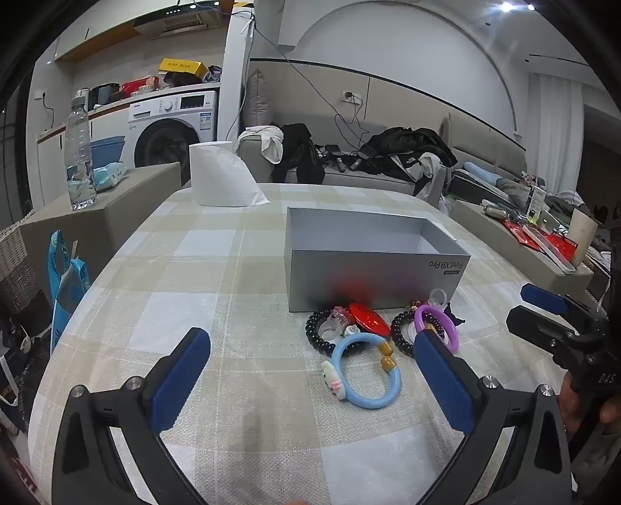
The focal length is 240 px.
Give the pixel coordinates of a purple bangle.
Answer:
(450, 326)

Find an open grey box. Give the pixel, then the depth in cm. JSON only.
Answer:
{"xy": [373, 280], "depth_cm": 20.3}

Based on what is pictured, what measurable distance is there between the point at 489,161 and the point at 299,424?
2997 millimetres

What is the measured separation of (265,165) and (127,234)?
3.065 ft

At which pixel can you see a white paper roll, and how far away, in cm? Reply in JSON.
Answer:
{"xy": [217, 179], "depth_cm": 39.6}

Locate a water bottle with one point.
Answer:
[80,155]

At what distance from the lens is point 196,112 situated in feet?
3.485

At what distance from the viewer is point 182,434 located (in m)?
0.102

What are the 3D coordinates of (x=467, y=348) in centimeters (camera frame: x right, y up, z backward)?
(15.0, -7.9, -18.1)

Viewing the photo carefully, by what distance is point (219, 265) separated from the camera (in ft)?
0.847

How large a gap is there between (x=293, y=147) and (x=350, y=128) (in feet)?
2.235

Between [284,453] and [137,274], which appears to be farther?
[137,274]

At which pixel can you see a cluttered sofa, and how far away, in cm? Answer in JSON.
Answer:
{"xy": [349, 175], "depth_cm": 127.8}

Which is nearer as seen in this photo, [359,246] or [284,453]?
[284,453]

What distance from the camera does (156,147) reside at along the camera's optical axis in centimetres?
112.4

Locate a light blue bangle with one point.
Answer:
[384, 392]

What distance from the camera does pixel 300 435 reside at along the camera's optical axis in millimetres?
117

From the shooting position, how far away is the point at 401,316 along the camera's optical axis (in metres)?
0.204

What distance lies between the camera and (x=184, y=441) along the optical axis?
0.098 metres

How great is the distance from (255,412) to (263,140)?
1.222 m

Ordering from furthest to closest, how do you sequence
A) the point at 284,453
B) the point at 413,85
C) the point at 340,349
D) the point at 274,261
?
1. the point at 413,85
2. the point at 274,261
3. the point at 340,349
4. the point at 284,453

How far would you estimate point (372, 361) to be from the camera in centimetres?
17.0

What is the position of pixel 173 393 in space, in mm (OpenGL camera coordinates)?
(-49, -46, -66)
